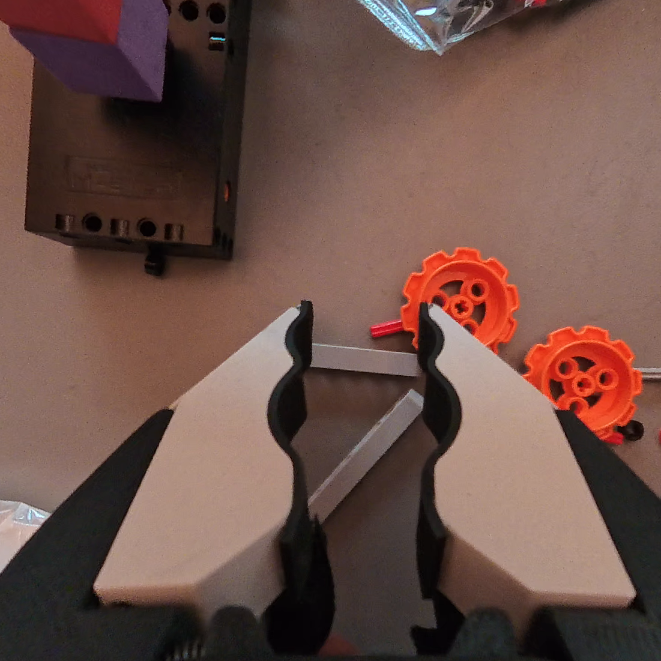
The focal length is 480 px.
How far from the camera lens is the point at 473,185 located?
0.563ft

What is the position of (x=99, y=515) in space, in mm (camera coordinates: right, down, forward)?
(-34, 28, 74)

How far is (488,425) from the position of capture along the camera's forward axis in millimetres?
86

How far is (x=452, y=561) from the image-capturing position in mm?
66

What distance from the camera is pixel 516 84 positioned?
172 millimetres

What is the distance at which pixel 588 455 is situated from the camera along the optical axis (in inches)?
3.08

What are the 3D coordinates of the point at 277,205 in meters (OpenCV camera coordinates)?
(-0.017, -0.043, 0.175)

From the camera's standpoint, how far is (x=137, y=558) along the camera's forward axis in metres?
0.067

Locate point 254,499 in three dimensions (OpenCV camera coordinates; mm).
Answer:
(-11, 27, 74)

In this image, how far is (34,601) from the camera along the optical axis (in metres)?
0.062

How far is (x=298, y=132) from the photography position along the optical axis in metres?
0.175

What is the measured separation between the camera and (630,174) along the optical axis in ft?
0.553
